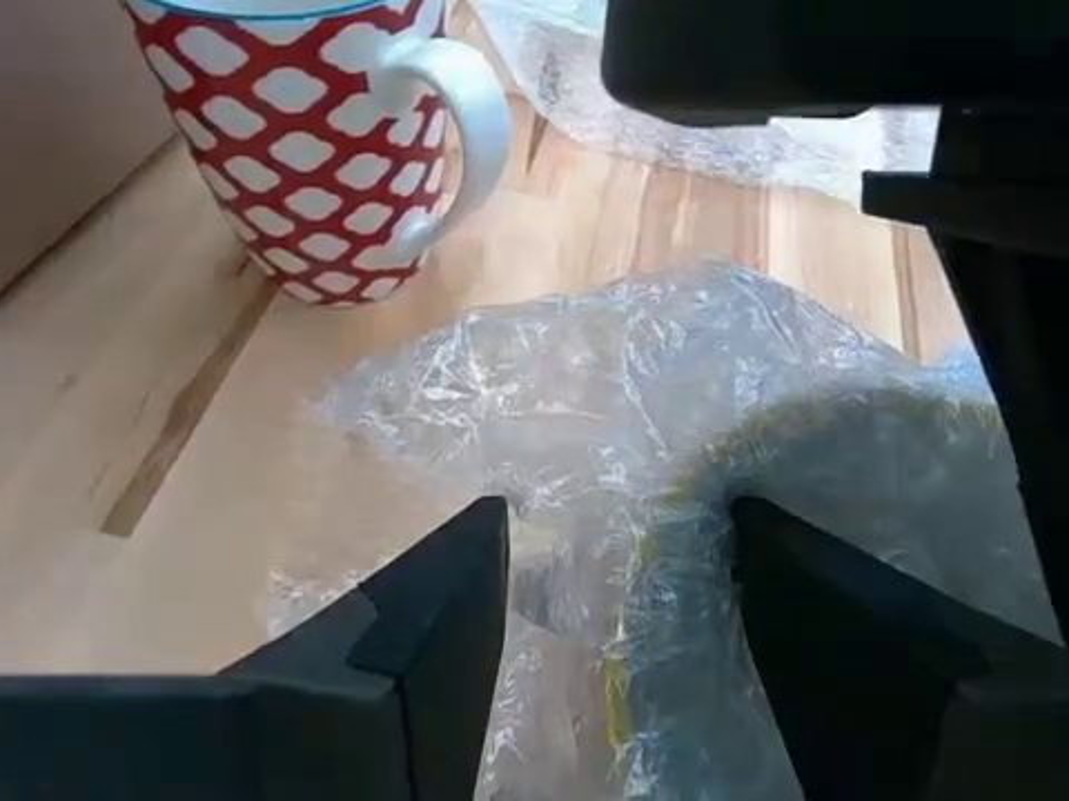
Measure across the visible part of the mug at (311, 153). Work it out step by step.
Physical size ≈ 8.7 cm
Edges: (192, 153), (506, 153)
Size in pixels = 506 − 192 = 314 px
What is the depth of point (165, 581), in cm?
18.7
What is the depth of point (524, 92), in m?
0.325
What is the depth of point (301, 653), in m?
0.061
